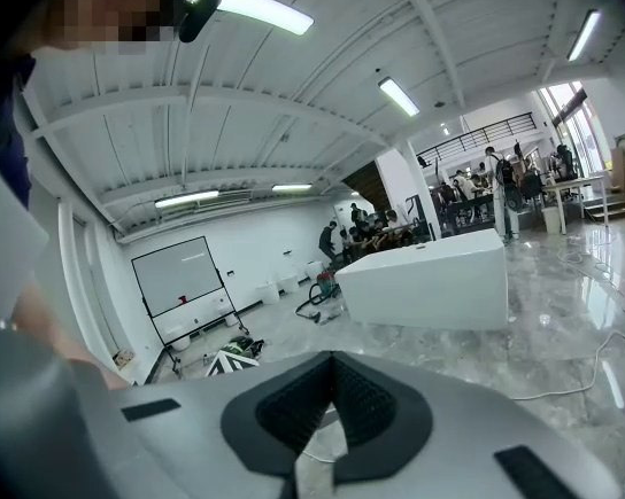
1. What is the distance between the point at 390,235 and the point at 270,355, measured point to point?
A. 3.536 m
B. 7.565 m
A.
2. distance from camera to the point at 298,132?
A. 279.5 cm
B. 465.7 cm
A.
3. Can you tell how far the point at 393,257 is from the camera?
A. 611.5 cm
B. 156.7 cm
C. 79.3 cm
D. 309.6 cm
B.
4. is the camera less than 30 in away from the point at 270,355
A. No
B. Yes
A.
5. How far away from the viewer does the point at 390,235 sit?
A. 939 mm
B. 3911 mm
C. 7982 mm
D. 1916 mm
B.
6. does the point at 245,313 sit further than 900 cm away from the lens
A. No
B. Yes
A.
